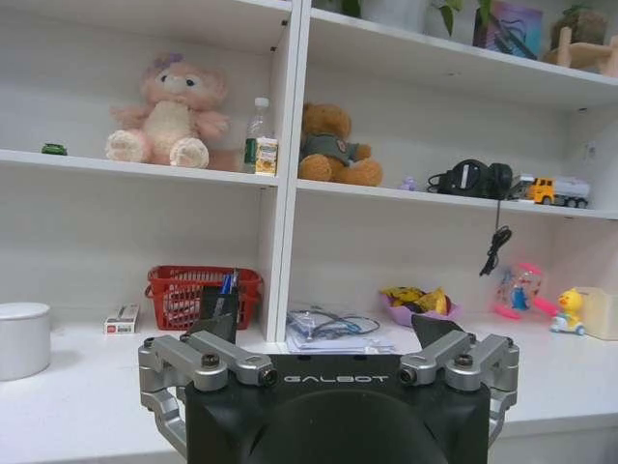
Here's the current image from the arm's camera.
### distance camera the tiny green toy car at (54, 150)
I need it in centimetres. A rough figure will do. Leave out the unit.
58

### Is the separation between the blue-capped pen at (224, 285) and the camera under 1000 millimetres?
Yes

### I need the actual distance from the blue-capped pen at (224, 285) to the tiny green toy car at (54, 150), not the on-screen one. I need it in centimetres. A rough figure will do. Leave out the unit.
38

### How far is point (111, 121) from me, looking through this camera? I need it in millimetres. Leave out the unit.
748

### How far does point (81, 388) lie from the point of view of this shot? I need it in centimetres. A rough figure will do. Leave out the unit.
47

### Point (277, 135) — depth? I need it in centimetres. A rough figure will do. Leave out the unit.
70

